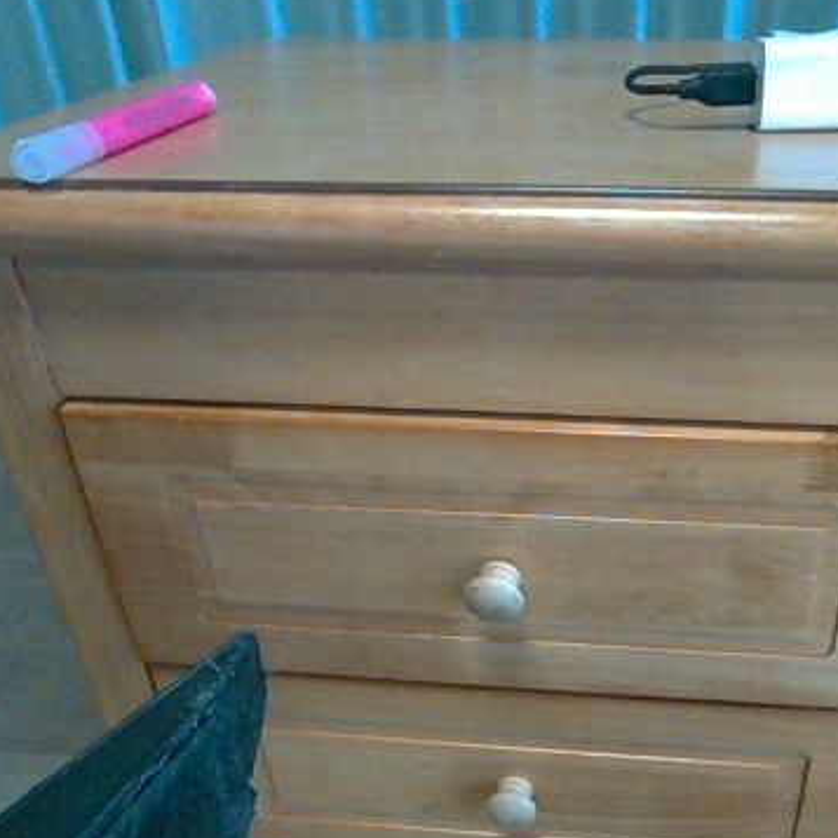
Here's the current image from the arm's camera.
Input: The gripper needs to line up with the white charger block at (818, 80); what side-to-side move does that take?
Output: With respect to the gripper tips, the lateral displacement of the white charger block at (818, 80) is 9.7 cm to the right.
Input: For alignment with the round pale knob at (496, 592), what lateral step should the arm take?
Output: With respect to the gripper tips, the lateral displacement of the round pale knob at (496, 592) is 3.4 cm to the left.
Input: If the end effector travels 10 cm straight along where it's pointed, does it stop short of the white charger block at (818, 80)? (Y/N)
Output: Y
